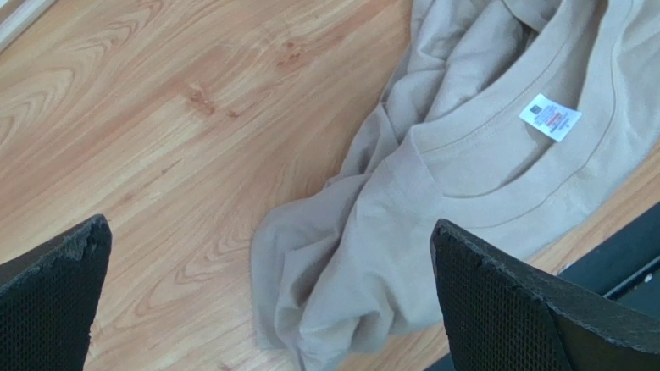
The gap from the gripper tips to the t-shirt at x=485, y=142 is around 27.9 cm.
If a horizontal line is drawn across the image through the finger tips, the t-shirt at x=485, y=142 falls above it.
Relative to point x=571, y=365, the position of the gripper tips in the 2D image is higher.
